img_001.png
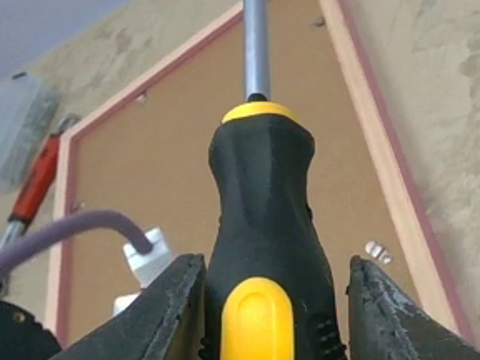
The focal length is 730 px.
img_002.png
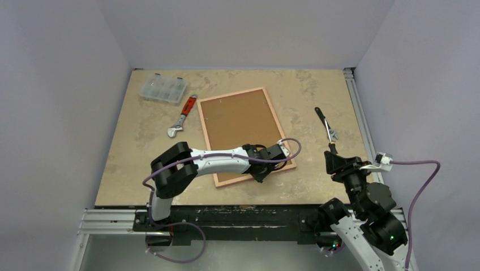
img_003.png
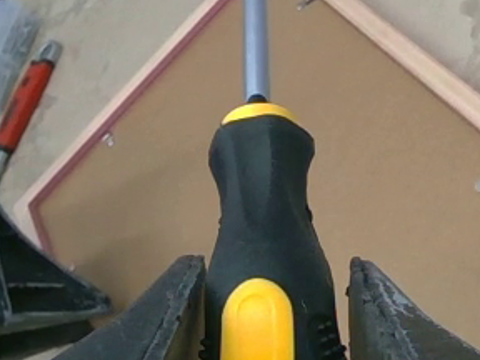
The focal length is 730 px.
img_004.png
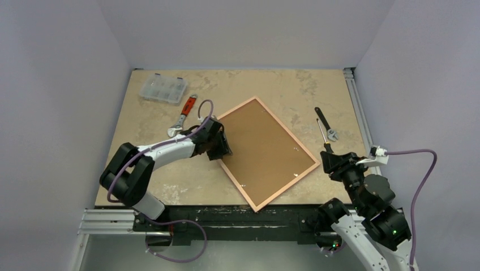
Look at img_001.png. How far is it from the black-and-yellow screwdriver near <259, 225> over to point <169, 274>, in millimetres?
Straight line: 19 millimetres.
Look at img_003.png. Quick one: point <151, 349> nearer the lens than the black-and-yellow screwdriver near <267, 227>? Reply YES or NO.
YES.
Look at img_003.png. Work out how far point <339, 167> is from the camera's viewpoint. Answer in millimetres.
478 millimetres or so.
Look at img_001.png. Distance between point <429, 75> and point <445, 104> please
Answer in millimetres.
Close to 33 millimetres.
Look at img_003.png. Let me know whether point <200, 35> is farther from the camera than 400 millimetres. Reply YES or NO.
YES.
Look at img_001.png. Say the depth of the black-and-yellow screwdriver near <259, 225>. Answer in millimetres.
Looks like 129 millimetres.
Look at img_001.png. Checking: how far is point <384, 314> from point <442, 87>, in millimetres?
Close to 404 millimetres.
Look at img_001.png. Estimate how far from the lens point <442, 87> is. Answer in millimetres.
Around 486 millimetres.
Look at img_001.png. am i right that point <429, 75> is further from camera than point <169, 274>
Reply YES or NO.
YES.
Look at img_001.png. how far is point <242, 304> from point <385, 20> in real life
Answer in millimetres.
About 479 millimetres, straight-line.
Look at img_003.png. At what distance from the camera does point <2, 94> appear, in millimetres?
Approximately 804 millimetres.
